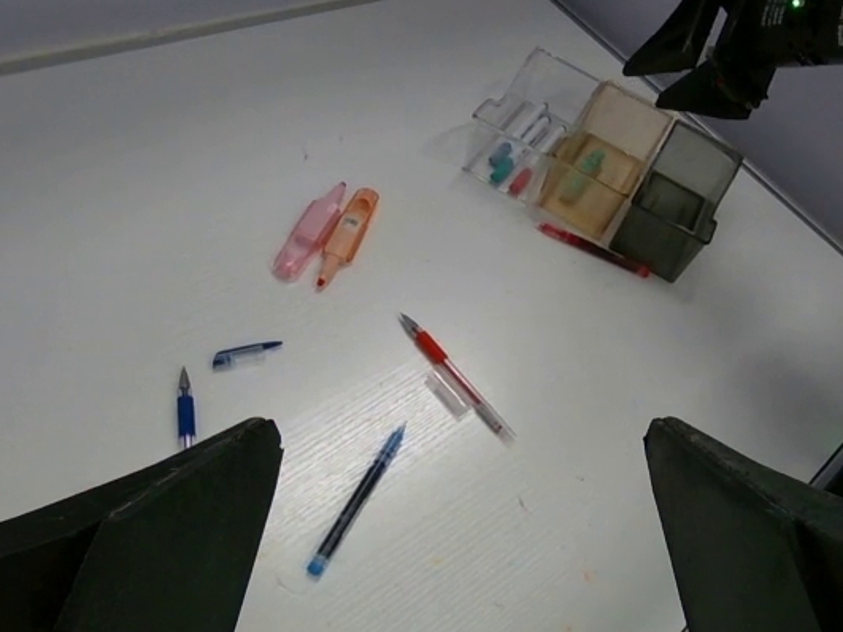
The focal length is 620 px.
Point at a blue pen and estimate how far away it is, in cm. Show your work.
Location: (388, 454)
Endpoints: (311, 576), (404, 424)
Apparent size = √((404 - 311)² + (576 - 424)²) = 178 px
Physical size ≈ 12.0 cm
Depth = focal length · physical size / apparent size = 620 · 12.0 / 178 = 41.8 cm
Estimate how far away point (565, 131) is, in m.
0.67
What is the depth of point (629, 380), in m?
0.53
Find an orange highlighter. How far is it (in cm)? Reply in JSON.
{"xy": [345, 240], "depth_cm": 51.6}
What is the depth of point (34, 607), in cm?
7.1
